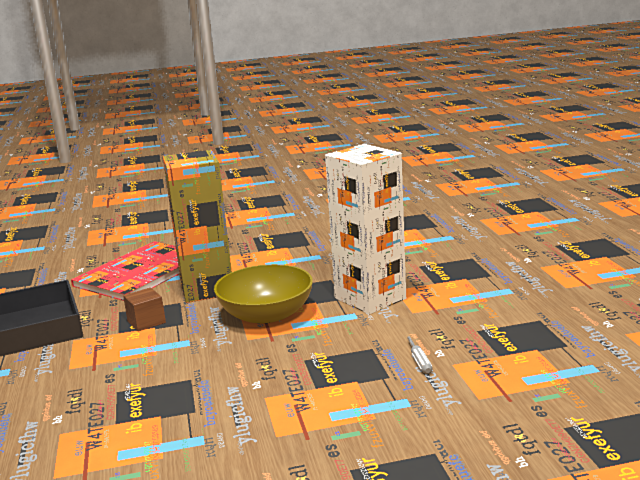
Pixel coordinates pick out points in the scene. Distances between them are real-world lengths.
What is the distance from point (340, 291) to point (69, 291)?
39.1 cm

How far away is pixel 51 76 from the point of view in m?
1.915

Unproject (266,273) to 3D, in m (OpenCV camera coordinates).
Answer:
(-0.077, 0.048, 1.168)

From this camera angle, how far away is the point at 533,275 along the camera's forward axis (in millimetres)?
1181

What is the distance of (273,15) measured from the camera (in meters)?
3.401

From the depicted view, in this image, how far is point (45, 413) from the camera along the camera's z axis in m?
0.919

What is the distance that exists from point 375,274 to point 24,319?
0.505m

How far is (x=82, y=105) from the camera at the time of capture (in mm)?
2696

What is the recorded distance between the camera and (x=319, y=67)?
3103 millimetres

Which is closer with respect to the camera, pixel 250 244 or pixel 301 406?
pixel 301 406

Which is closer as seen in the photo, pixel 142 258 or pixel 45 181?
pixel 142 258

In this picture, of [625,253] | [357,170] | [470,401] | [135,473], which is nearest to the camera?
[135,473]

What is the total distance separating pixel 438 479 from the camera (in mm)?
764

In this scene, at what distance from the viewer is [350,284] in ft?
3.650

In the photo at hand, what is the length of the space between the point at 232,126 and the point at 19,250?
3.041 ft

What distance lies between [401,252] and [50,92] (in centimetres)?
117.4

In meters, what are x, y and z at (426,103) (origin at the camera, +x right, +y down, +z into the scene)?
(0.310, -0.398, 2.353)
